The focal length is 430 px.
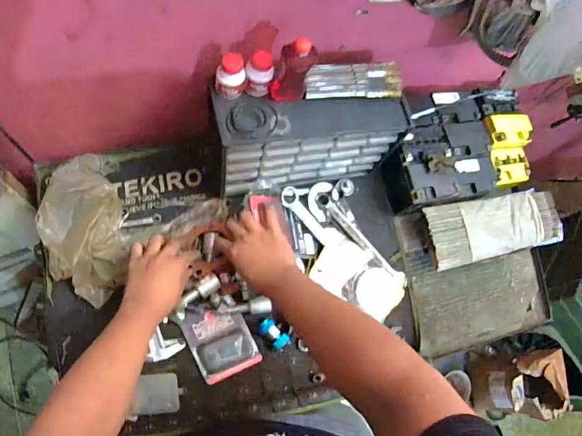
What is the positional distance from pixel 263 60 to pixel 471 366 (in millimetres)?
1511

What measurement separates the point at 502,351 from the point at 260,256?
1380 mm

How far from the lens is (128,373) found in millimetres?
457

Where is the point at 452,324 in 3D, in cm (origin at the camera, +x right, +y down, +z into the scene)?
(32.3, 19.9, 78.9)

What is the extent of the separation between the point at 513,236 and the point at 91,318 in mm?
817

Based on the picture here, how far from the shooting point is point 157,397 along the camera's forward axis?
0.634 metres

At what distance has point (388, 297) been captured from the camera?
2.457 ft

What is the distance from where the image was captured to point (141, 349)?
0.496 meters

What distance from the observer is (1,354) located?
4.035 feet

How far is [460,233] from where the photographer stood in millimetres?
773

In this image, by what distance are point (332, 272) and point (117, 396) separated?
0.430 metres

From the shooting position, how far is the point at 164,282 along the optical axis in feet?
1.930

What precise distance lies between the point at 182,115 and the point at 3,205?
379 millimetres

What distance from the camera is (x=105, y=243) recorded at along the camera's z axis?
65.8 cm

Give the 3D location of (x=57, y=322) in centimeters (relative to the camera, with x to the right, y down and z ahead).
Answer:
(-39.4, 17.7, 64.3)

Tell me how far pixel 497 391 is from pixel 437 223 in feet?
2.867

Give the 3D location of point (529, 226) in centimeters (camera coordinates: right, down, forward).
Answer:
(50.2, 0.8, 80.3)

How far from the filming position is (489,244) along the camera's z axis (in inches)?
30.64
